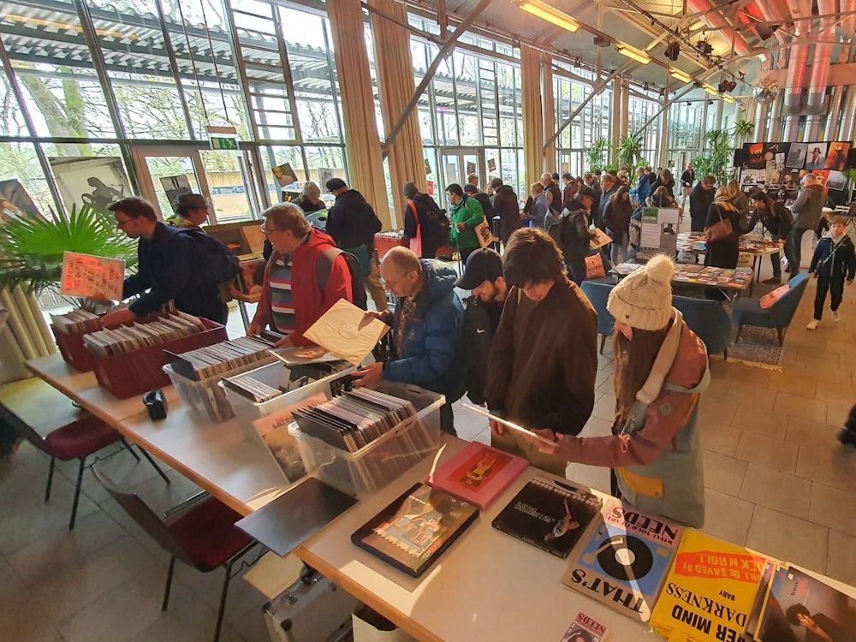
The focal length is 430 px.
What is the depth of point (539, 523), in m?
1.195
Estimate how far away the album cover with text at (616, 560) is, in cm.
104.6
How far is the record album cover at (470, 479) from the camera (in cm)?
136.6
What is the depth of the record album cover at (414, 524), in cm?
118.1
